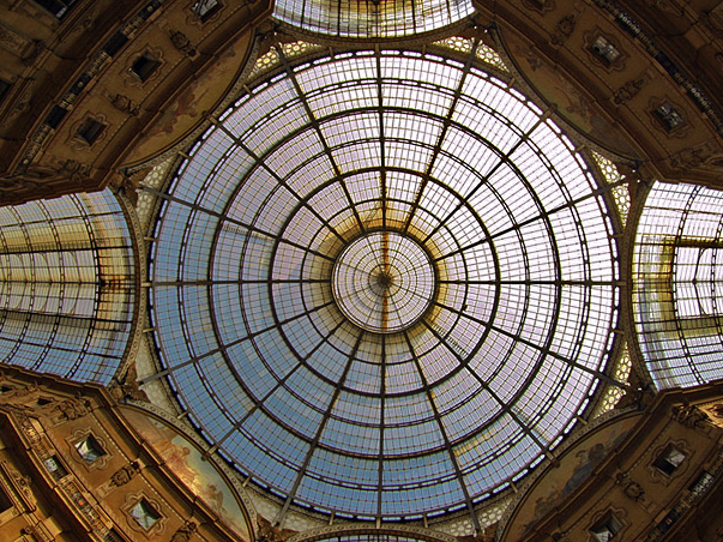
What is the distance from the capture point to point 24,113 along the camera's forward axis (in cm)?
2035

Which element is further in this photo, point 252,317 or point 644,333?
point 252,317

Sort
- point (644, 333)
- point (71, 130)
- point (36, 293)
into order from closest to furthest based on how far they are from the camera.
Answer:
point (71, 130), point (644, 333), point (36, 293)

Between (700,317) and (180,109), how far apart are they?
102ft

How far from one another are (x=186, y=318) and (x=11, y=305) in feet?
38.7

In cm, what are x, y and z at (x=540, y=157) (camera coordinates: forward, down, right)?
(2918, -626, 995)

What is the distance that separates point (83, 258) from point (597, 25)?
29.0 meters

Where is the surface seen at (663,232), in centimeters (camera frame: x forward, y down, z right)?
(2877, -214, 1681)

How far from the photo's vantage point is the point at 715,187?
2207 centimetres

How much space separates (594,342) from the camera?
3014cm

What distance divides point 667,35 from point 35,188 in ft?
85.6

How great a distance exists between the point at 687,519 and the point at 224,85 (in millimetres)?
27544

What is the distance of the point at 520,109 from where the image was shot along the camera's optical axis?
27.8m

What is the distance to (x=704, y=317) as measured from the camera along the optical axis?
3102 centimetres

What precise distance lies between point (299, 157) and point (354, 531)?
22.8 m

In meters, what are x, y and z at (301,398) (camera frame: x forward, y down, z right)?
(35.16, 8.60, -3.99)

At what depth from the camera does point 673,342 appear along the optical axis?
29419 millimetres

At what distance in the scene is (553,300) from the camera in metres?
31.7

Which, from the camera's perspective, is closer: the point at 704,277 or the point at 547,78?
the point at 547,78

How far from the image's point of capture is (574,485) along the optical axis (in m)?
27.1

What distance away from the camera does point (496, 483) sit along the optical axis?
102 feet

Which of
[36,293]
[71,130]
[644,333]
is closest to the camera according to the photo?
[71,130]

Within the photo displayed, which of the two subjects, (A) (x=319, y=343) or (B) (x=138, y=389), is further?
(A) (x=319, y=343)
